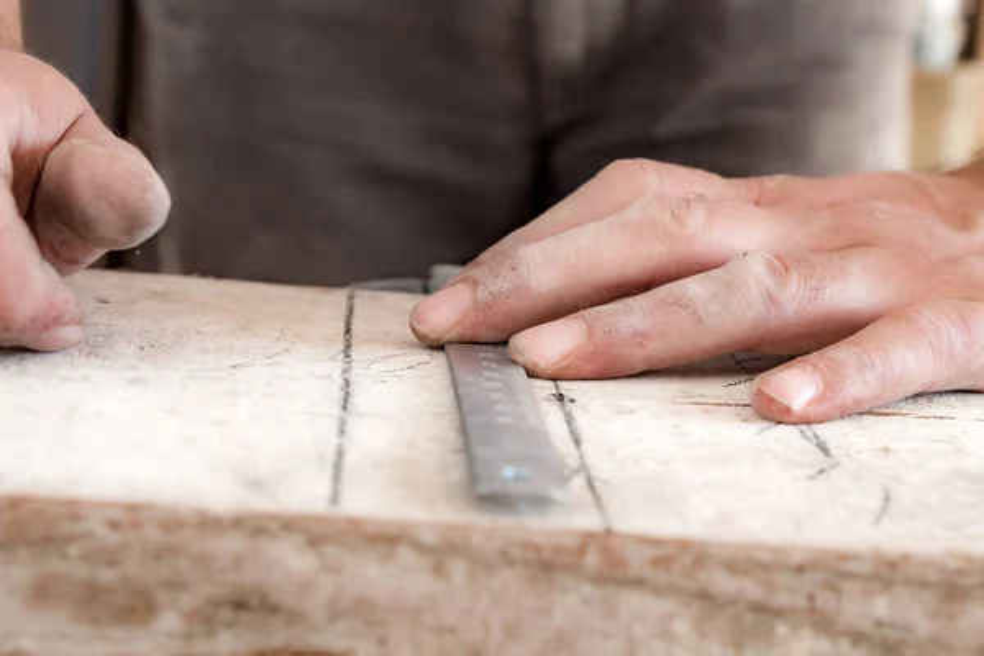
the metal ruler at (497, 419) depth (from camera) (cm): 38
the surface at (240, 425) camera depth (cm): 37
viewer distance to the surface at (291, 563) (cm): 33
